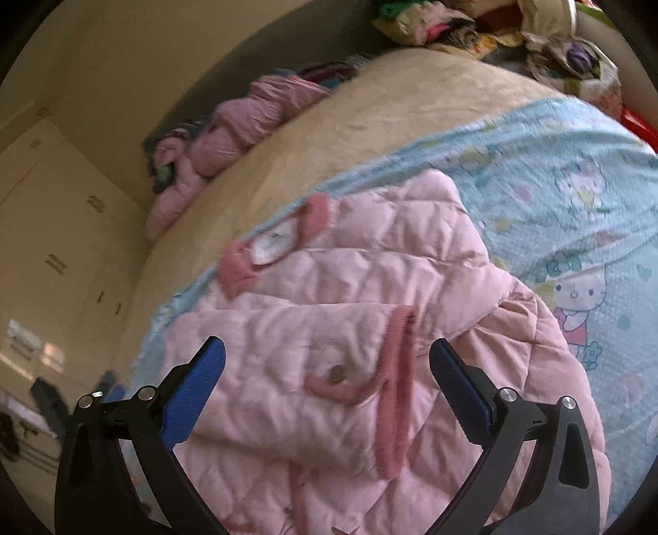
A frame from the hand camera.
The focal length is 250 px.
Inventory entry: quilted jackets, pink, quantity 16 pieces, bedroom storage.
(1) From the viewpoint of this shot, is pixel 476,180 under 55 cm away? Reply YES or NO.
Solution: YES
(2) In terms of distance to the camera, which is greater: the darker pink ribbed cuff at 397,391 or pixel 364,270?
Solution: pixel 364,270
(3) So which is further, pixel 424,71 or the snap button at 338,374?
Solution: pixel 424,71
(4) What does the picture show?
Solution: A gripper with blue pads is positioned over a pink quilted jacket on a bed with a blue cartoon-print cover and other clothes piled around.
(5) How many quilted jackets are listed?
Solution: The entry lists 16 pieces.
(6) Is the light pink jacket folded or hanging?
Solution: Partly folded, lying on the bed
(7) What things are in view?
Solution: Pink quilted jacket, bed, blue patterned cover, piled clothes, bags, white cabinets, gripper jaws
